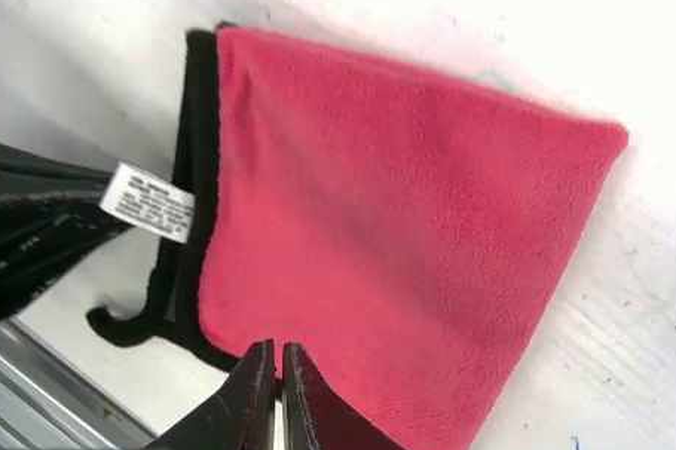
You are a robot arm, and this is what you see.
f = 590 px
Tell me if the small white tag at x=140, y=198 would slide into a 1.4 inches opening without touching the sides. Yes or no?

yes

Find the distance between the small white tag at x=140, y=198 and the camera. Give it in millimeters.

222 millimeters

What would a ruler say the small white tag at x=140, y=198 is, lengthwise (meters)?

0.034 meters

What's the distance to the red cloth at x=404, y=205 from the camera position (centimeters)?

20.6 centimeters

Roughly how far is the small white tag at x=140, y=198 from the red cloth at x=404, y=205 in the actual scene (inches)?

3.9 inches

